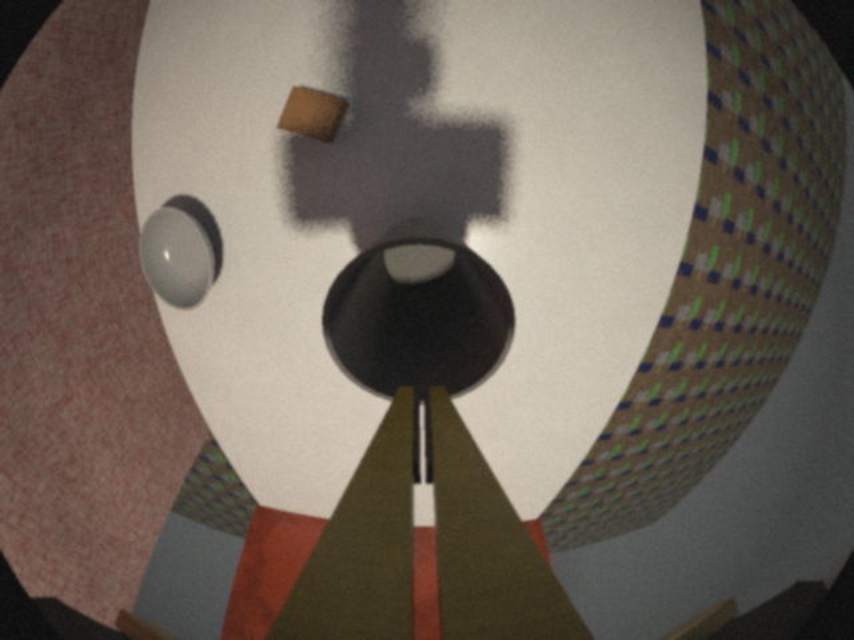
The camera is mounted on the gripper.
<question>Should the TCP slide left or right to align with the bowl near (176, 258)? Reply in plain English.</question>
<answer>Compared with the jaws, the bowl is off to the left.</answer>
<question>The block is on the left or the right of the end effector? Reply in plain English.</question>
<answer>Relative to my fingers, the block is on my left.</answer>
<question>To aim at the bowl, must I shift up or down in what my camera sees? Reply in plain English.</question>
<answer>To face the bowl head-on, the arm should shift in its camera frame up.</answer>
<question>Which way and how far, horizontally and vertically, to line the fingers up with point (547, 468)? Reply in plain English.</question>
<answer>For a straight-on approach to point (547, 468), shift the end effector 18.5 cm to the right and 29.6 cm down.</answer>
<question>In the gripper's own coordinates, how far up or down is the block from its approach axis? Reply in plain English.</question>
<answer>According to the wrist camera, the block sits relative to the claw's center line at 12.4 cm up.</answer>
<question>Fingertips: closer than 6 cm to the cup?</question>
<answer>No</answer>
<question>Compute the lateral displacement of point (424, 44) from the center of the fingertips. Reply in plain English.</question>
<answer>The side-to-side move that centers the gripper on point (424, 44) is 0.4 cm to the right.</answer>
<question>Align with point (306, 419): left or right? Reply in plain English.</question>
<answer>In this image, point (306, 419) sits on the gripper's left.</answer>
